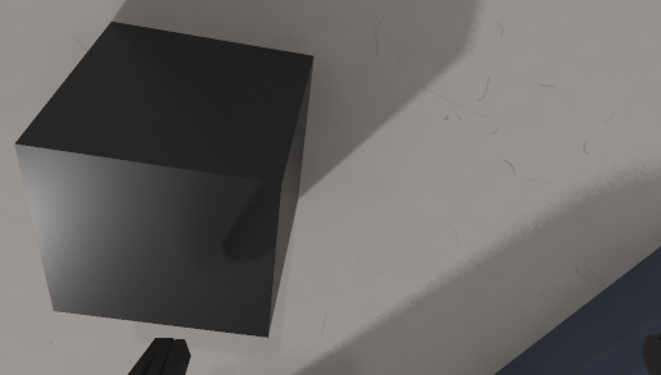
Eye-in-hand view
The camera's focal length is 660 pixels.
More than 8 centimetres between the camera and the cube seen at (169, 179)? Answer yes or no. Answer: yes
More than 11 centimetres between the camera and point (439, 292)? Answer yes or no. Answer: yes
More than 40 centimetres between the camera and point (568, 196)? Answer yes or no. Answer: no
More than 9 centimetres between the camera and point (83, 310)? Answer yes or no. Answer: yes
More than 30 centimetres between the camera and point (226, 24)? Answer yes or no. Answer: no
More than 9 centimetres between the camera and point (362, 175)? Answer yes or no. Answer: yes
